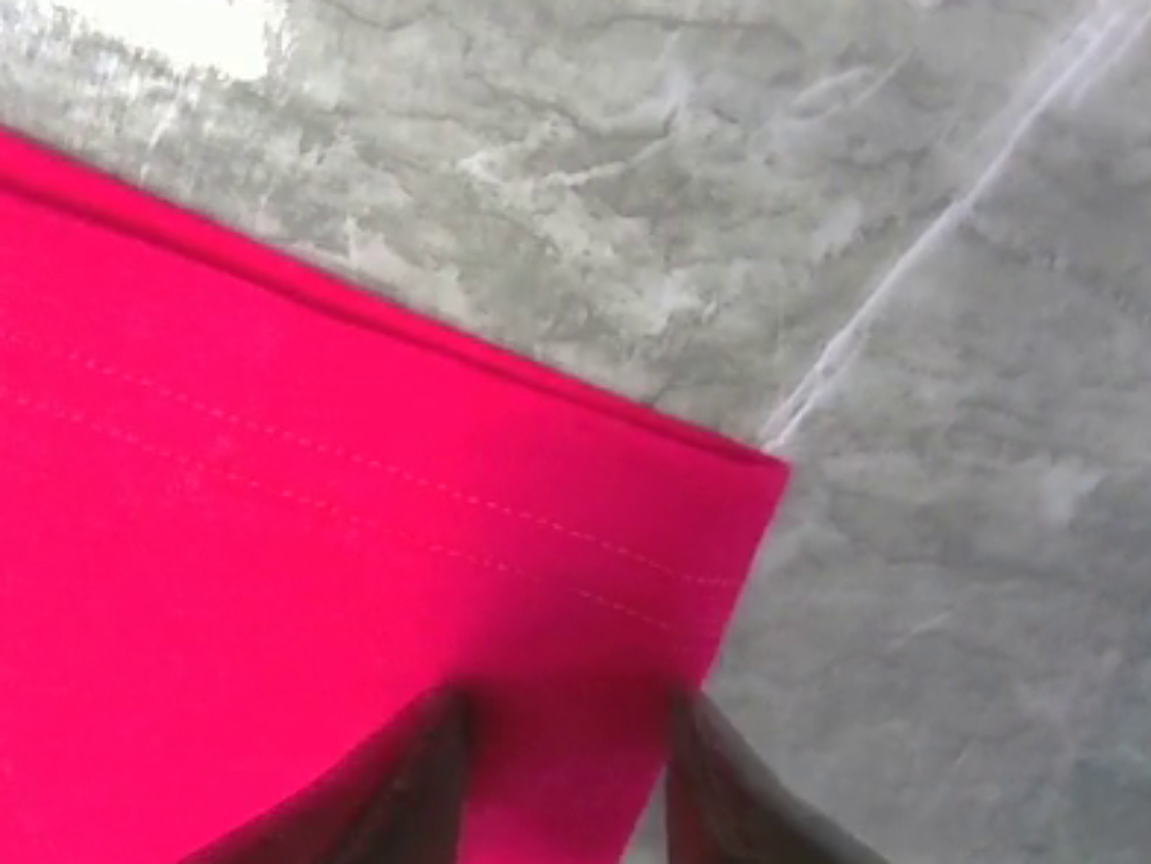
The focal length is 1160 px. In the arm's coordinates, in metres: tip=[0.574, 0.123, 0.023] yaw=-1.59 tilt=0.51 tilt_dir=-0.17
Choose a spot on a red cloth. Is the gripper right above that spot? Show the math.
Red cloth: at (66, 515)
Going straight down, the gripper lands at: (559, 702)
Offset right in the image ≈ -0.059 m
Offset up in the image ≈ 0.028 m
Image right, in the arm's axes = (cos(yaw), sin(yaw)) = (cos(-1.59), sin(-1.59)) = (-0.019, -1.000)
Image up, in the arm's axes = (-sin(yaw), cos(yaw)) = (1.000, -0.019)
Move = offset right * image right + offset up * image up = -0.059 * (-0.019, -1.000) + 0.028 * (1.000, -0.019) = (0.029, 0.058) m
Target = tip + move = (0.574, 0.123) + (0.029, 0.058) = (0.603, 0.181) m
Distance to move = sqrt(0.029^2 + 0.058^2) = 0.065 m
Lined up (within 0.02 m)? 0.065 >= 0.02, so no
